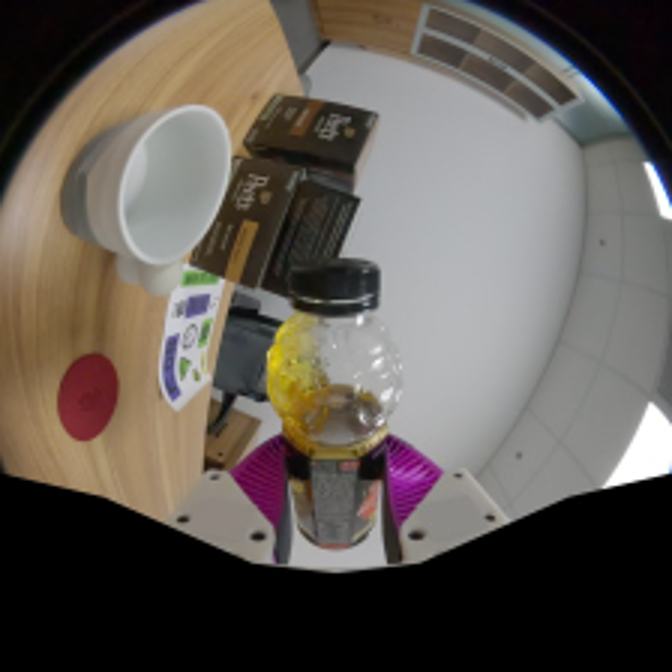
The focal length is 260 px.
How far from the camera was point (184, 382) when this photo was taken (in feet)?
1.121

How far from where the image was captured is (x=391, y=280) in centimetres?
151.7

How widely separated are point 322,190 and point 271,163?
7.1 cm

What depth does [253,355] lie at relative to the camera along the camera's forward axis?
1.060m

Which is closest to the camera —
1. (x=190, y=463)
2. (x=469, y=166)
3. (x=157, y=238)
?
(x=157, y=238)

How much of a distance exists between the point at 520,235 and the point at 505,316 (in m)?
0.579

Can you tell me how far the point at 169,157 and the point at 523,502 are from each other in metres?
2.273

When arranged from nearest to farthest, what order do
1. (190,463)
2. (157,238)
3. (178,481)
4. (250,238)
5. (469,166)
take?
(157,238) → (250,238) → (178,481) → (190,463) → (469,166)

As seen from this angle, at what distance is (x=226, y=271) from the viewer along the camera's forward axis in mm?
267

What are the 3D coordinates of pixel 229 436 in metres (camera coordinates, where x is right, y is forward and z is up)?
(-0.525, 1.128, -0.495)

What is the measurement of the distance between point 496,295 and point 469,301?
0.694 ft

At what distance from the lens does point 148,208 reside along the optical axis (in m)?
0.130

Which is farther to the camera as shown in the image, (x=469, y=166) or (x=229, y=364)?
(x=469, y=166)

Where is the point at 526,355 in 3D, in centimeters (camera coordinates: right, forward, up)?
(138.6, 154.9, -15.4)

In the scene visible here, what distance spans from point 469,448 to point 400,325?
119.1 cm

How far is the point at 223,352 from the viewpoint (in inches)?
39.95

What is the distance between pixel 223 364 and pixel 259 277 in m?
0.876

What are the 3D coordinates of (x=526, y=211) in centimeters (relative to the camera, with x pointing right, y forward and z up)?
(131.0, 129.4, 85.4)

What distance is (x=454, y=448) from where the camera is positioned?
5.780 ft

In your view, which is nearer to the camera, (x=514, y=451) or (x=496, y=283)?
(x=496, y=283)

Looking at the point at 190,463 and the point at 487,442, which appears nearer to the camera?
the point at 190,463

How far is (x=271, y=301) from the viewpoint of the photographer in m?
1.533

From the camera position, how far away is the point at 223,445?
105.6 centimetres
